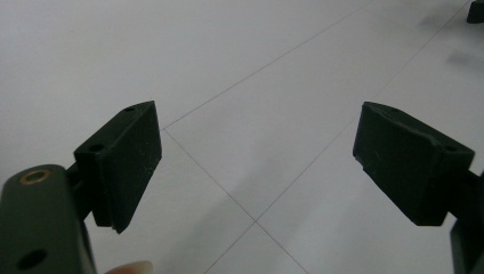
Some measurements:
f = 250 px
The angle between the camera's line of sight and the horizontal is 53°.
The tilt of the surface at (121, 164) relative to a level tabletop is 80°.
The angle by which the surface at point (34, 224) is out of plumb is 67°.
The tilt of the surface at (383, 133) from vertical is 1°.
